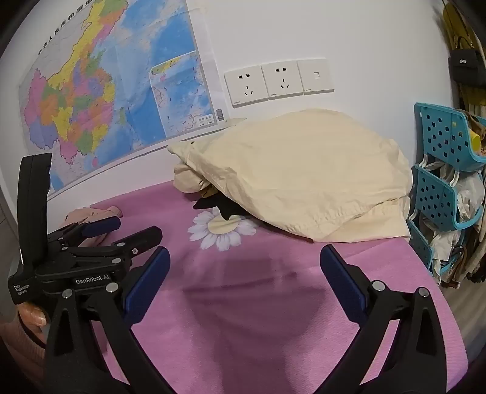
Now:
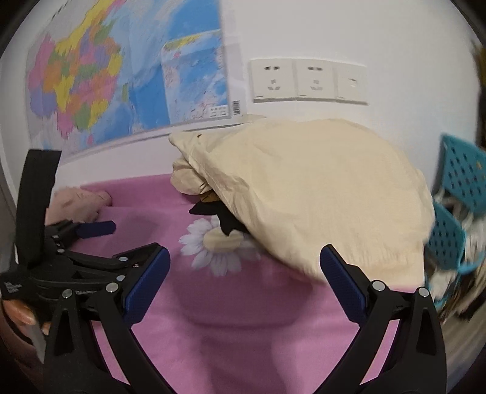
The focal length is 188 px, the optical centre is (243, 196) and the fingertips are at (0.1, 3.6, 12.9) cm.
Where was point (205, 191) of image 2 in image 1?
[204, 187]
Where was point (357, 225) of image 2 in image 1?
[332, 190]
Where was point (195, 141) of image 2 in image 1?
[190, 146]
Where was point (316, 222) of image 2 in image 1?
[297, 192]
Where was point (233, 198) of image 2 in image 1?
[226, 185]
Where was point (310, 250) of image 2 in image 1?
[293, 214]
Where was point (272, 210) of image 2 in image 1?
[257, 188]
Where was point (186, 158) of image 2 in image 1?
[184, 162]
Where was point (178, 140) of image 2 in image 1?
[175, 148]
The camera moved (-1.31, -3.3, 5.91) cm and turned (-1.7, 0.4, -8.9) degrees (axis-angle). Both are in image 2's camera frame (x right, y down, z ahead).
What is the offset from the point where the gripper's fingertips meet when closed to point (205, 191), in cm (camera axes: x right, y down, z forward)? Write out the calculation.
Match in image 1: (204, 187)
Lens distortion: small
Without the rotation = (204, 187) rotated by (1.7, -0.4, 8.9) degrees = (205, 175)
Shift in y = 175 - 191 = -16 px
Pixels from centre = 175 - 196 = -21 px
Depth = (focal length * move down - pixels from centre * move ahead) / shift = (188 * (-3.3) - (-21) * 5.91) / (-16) = (-620.4 - (-124.11)) / (-16) = -496.29 / (-16) = 31.0 cm
Right of the camera = (x - centre x) * depth / focal length = (205 - 243) * 31.0 / 188 = -6.3 cm
Down from the camera = (y - centre y) * depth / focal length = (191 - 196) * 31.0 / 188 = -0.8 cm
Offset = (right, down, depth) - fingertips = (-6.3, -0.8, 31.0) - (0.1, 3.6, 12.9) = (-6.4, -4.4, 18.1) cm
Between the fingers? no
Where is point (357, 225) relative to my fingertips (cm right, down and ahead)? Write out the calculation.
Match in image 1: (332, 190)
Lens distortion: too large to triangulate
Depth: about 18.4 cm
Right of the camera: about 13.1 cm
Down from the camera: about 3.4 cm
Offset = (right, down, depth) - fingertips = (13.1, 3.4, 18.4) - (0.1, 3.6, 12.9) = (13.0, -0.2, 5.5) cm
Between the fingers? no
